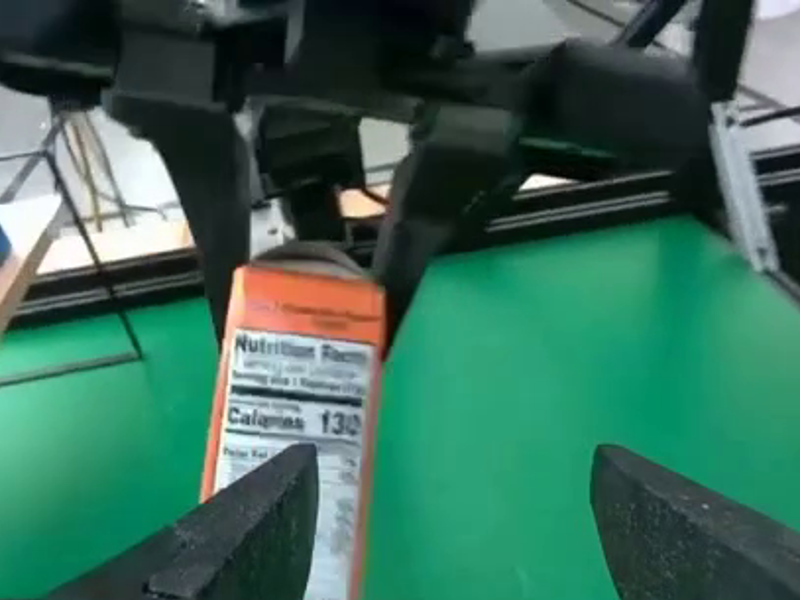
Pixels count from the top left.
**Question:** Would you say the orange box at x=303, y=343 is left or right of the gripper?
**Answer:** left

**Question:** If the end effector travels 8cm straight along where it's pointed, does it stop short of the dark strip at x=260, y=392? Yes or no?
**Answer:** no

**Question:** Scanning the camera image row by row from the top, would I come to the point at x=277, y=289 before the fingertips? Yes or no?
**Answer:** yes

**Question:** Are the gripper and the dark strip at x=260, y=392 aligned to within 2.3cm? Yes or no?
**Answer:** no

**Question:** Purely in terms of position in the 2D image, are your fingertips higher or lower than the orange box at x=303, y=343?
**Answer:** lower

